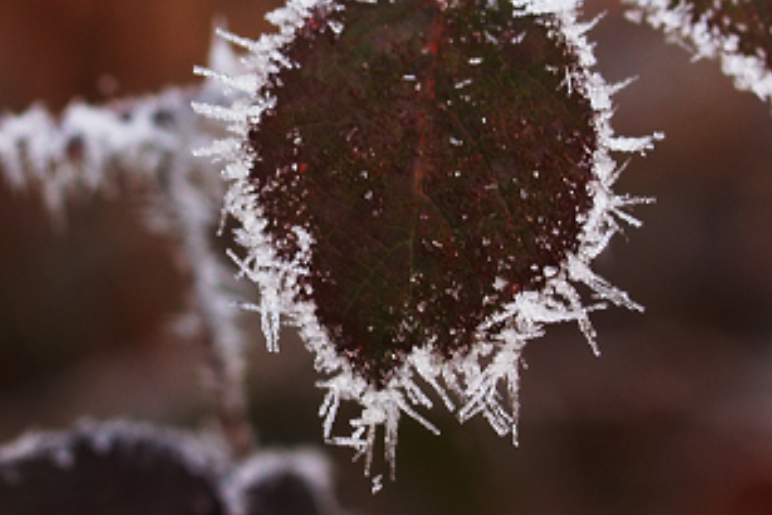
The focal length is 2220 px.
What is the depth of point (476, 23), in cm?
11.5
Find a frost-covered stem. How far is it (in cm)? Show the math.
Location: (209, 292)
Endpoints: (184, 157), (242, 455)
Span in the image = √((242 − 184)² + (455 − 157)²) = 304 px
Real span ≈ 2.1 cm
Distance from the camera = focal length × real span / span in the image = 2220 × 2.1 / 304 = 15.3 cm
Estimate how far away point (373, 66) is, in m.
0.11
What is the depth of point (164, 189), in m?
0.15
